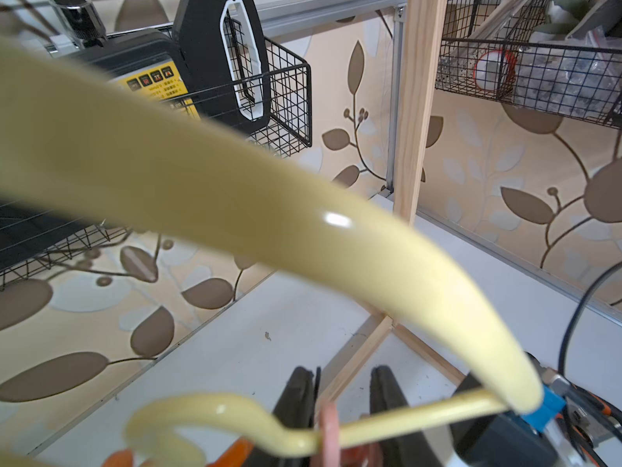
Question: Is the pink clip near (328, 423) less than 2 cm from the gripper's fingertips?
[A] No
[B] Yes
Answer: A

